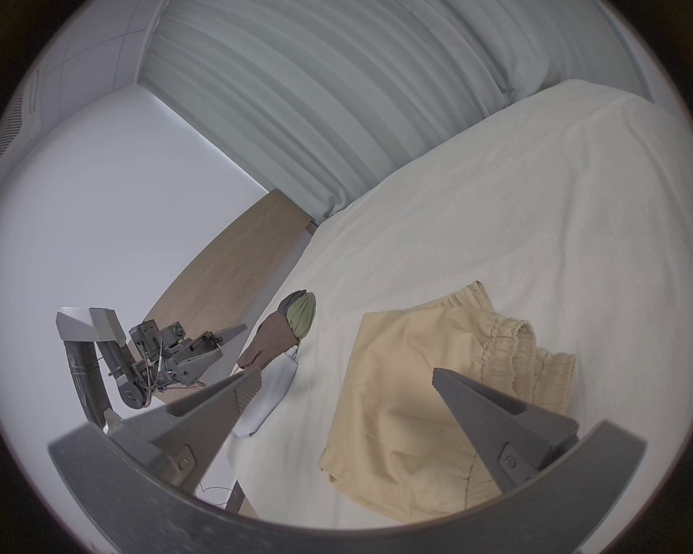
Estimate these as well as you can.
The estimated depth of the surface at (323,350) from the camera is 15.7 in.
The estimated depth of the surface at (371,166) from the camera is 41.1 in.
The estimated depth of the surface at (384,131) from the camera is 34.2 in.
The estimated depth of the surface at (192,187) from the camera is 37.7 in.
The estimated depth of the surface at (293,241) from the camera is 50.8 in.
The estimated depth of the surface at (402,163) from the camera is 38.8 in.
